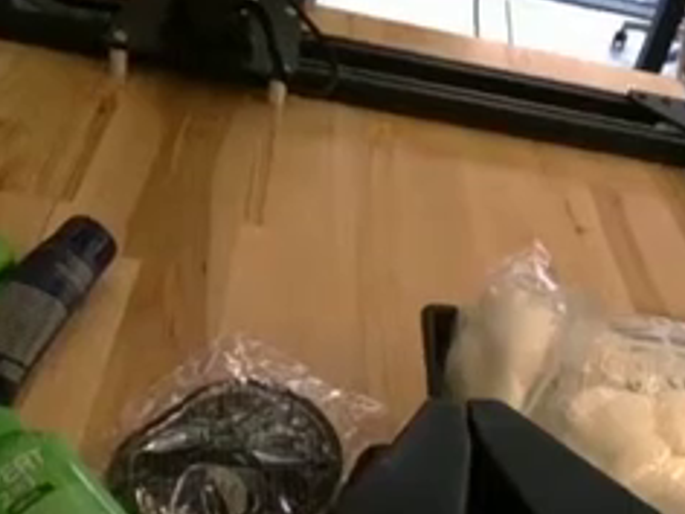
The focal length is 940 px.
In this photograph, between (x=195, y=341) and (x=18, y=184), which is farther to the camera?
(x=18, y=184)

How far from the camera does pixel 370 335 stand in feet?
1.498

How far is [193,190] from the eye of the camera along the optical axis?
536 mm

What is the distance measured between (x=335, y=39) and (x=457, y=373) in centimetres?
41.5

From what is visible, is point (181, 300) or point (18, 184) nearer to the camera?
point (181, 300)

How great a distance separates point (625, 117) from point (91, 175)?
40.8cm

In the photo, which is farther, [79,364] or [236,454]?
[79,364]

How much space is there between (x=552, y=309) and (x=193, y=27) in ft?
1.285

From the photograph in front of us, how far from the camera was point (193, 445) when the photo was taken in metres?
0.369

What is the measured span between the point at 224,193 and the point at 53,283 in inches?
5.92

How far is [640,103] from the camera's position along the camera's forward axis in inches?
28.64

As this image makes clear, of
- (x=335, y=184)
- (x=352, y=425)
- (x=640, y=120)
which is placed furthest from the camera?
(x=640, y=120)

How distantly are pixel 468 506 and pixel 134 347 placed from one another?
1.160 feet

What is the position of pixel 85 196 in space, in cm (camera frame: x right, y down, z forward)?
(-13.6, -3.2, 50.9)

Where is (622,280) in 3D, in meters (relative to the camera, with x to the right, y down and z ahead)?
(0.165, 0.014, 0.545)

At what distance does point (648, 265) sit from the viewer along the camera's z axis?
563mm

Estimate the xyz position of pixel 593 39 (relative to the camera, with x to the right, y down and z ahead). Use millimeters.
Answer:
(886, -765, 3285)

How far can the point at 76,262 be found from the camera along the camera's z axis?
423 mm

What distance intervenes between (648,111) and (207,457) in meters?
0.495

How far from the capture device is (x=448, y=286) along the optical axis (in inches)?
19.90

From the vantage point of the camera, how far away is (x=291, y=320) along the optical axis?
1.496 feet

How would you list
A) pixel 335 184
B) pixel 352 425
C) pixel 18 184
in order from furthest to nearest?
pixel 335 184, pixel 18 184, pixel 352 425

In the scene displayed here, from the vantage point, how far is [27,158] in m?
0.528
